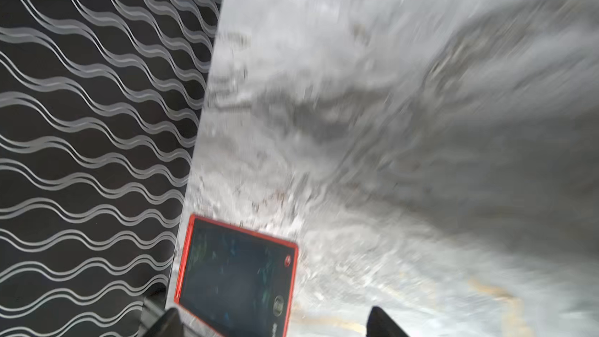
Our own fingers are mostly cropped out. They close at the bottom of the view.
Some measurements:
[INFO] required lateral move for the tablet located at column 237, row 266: Left
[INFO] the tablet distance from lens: 13.7 inches
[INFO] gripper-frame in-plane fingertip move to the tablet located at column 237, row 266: 2.4 inches left, 6.4 inches down
